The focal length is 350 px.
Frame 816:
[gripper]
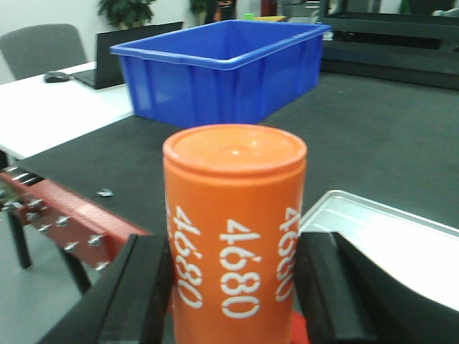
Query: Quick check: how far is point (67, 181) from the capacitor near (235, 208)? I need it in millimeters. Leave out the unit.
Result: 645
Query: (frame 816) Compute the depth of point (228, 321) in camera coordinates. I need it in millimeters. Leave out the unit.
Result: 104
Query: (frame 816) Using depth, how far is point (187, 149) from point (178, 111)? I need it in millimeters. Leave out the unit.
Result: 694
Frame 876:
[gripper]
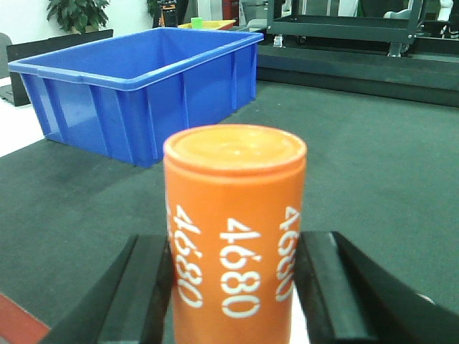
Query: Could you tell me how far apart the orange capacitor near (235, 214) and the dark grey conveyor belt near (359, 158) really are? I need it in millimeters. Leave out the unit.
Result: 626
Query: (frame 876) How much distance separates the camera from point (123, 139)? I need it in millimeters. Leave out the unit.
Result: 648
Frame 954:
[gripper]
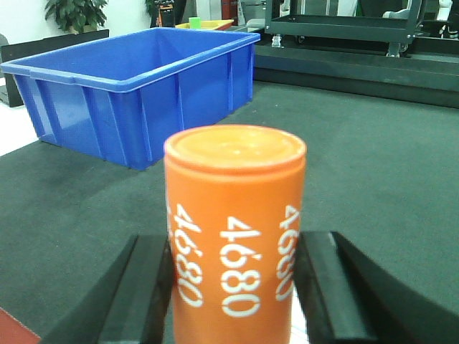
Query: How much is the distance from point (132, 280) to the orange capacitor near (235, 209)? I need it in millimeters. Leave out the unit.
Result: 32
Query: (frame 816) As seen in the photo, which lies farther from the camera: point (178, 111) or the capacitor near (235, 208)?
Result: point (178, 111)
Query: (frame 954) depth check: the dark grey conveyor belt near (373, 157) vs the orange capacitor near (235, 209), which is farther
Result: dark grey conveyor belt
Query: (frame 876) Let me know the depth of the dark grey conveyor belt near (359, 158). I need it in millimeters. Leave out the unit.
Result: 668
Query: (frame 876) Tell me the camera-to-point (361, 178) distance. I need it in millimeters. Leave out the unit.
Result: 608
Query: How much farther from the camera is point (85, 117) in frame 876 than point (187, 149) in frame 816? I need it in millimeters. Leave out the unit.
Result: 570
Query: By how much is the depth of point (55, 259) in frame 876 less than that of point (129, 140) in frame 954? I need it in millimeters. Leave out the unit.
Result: 146
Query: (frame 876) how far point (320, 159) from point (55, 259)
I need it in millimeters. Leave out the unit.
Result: 466
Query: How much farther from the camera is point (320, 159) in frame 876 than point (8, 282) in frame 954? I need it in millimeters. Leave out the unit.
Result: 238
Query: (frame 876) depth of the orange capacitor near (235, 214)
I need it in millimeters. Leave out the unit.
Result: 90
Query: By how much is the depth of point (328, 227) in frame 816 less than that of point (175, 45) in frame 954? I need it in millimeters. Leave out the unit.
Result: 518
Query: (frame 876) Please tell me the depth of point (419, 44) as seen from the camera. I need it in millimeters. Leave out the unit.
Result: 1425
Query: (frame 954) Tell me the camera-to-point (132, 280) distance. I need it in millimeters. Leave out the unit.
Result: 90
